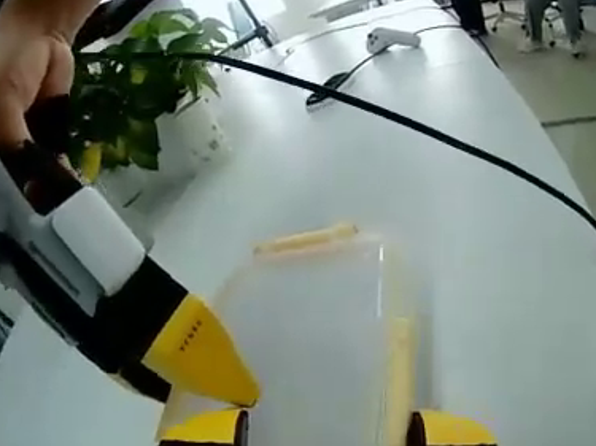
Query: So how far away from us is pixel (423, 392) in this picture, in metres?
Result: 0.16
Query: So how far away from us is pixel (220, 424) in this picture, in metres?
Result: 0.09
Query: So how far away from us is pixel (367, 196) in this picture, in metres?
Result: 0.31
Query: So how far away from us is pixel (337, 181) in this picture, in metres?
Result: 0.35
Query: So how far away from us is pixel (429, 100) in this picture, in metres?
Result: 0.40
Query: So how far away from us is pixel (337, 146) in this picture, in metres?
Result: 0.41
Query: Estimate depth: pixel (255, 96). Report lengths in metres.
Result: 0.87
